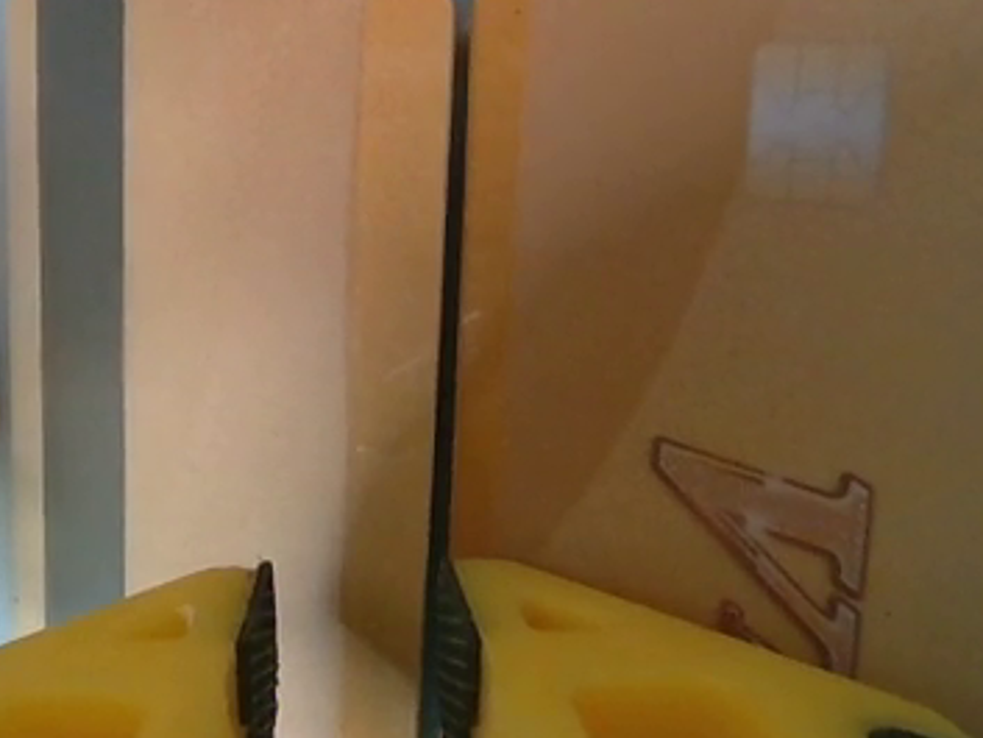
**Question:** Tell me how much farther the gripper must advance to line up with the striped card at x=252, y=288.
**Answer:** 0.02 metres

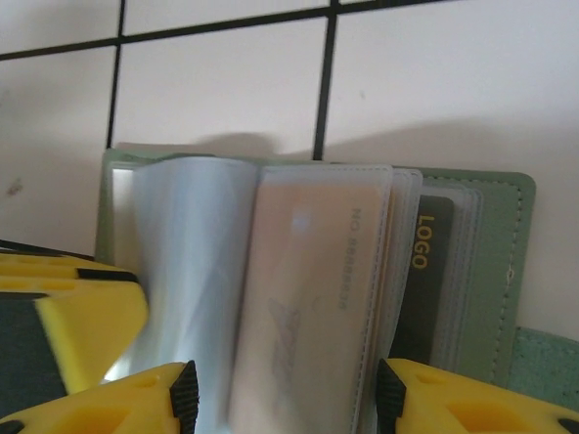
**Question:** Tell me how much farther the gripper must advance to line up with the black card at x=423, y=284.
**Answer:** 0.03 metres

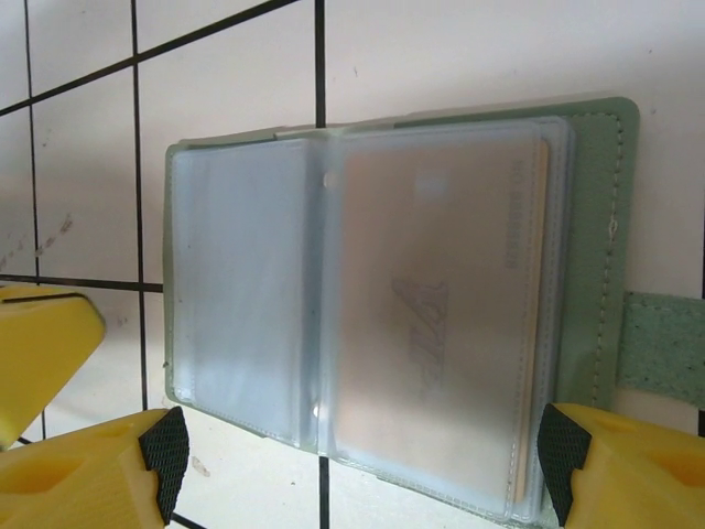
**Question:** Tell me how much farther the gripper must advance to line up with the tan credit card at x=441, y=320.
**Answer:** 0.03 metres

